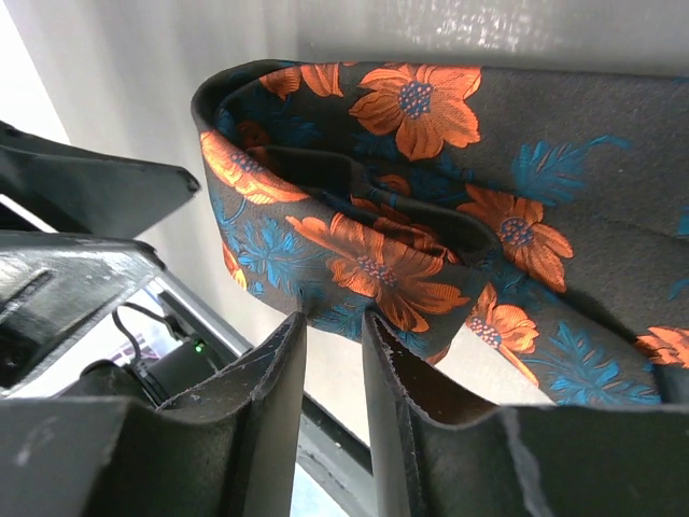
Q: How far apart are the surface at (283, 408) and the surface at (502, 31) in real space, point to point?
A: roughly 10.4 cm
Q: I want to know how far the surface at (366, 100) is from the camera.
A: roughly 13.2 cm
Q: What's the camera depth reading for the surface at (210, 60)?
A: roughly 19.7 cm
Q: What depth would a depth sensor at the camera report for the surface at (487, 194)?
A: roughly 12.5 cm
